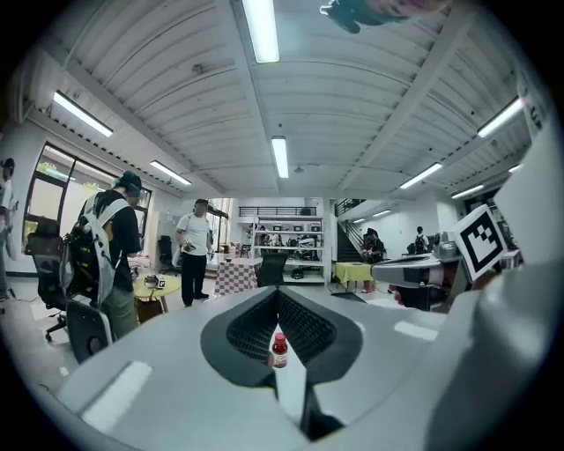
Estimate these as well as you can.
In this image, the depth of the spot at pixel <298, 203> is roughly 5.77 metres.
The depth of the spot at pixel <219, 106> is 1.41 metres.
Looking at the spot at pixel <360, 173> and the spot at pixel <374, 145>, the camera sits closer to the spot at pixel <374, 145>.
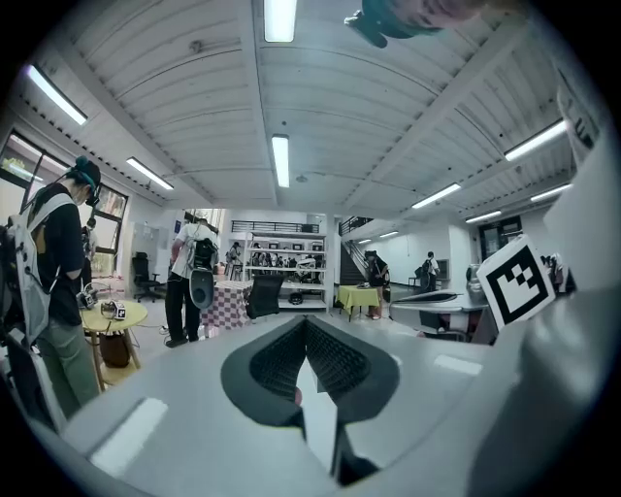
In this image, the depth of the spot at pixel <285, 291> is roughly 3.76 metres.
The depth of the spot at pixel <356, 280> is 6.00 metres.
Looking at the spot at pixel <299, 163> and the spot at pixel <357, 149>, the camera sits closer to the spot at pixel <357, 149>.
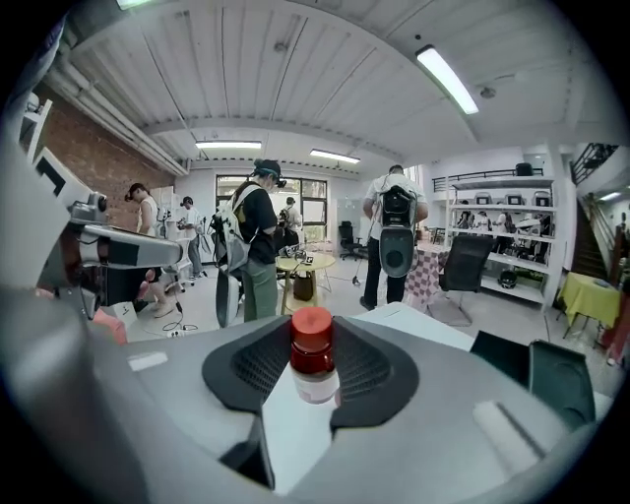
In this image, the depth of the spot at pixel <326, 203> is roughly 5.15 metres.
The depth of the small bottle seen at <313, 359> is 0.10 metres.
Looking at the spot at pixel <358, 127> and the spot at pixel <320, 107>, the camera sits closer to the spot at pixel <320, 107>.
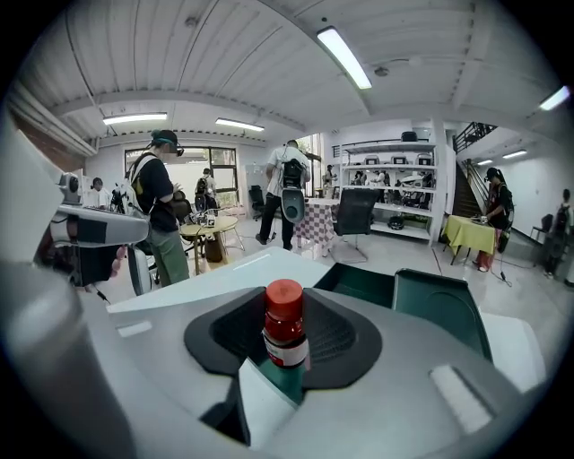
In this image, the depth of the spot at pixel <372, 109> is roughly 2.30 metres.
The depth of the spot at pixel <201, 111> is 2.24 metres.
Looking at the spot at pixel <220, 264> and the spot at pixel <400, 187>, the camera sits closer to the spot at pixel <220, 264>.
